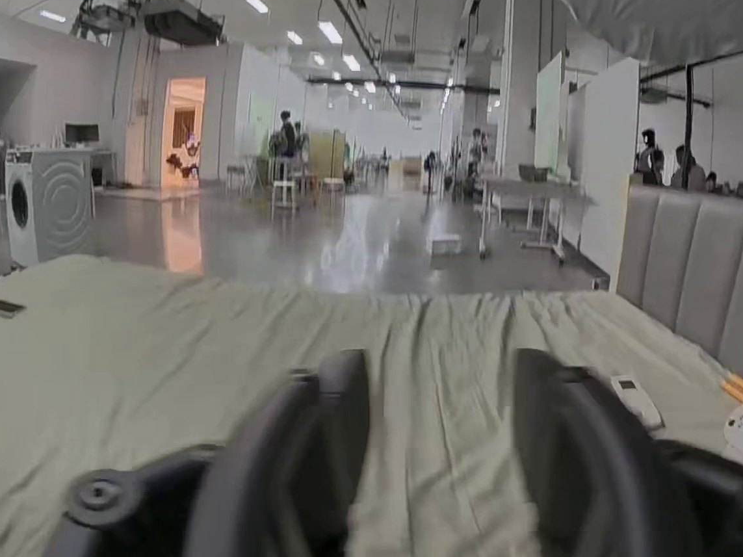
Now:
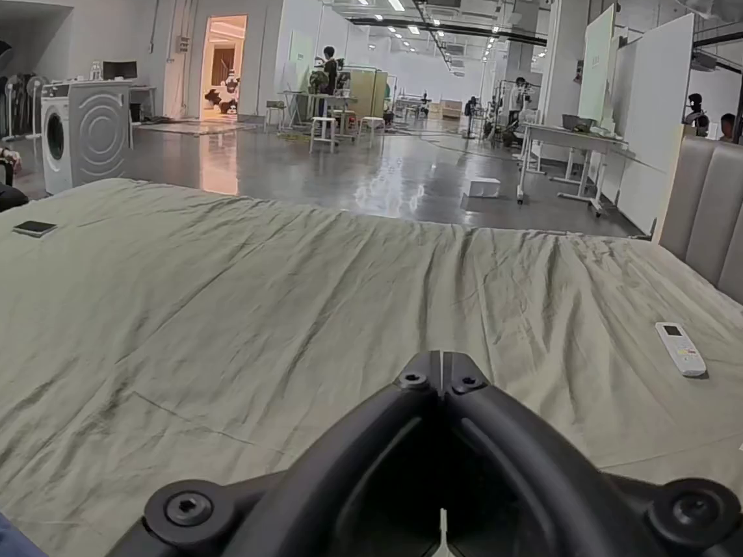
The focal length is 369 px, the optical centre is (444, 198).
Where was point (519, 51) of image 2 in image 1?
[474, 102]
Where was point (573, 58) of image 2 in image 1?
[526, 106]
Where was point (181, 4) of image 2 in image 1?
[142, 66]
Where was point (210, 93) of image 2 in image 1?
[172, 158]
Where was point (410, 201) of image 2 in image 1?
[375, 262]
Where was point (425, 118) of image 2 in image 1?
[386, 175]
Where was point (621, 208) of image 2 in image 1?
[583, 251]
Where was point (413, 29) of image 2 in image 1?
[370, 86]
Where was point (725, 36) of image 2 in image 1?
[673, 68]
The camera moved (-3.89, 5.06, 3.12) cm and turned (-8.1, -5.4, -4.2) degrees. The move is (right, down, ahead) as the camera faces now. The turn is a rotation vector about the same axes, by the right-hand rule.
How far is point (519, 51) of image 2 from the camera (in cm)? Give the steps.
In image 1: (474, 102)
Lens distortion: too large to triangulate
Depth by eye ≈ 685.9 cm
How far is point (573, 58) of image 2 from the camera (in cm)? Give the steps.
In image 1: (526, 106)
Lens distortion: too large to triangulate
Depth by eye ≈ 543.6 cm
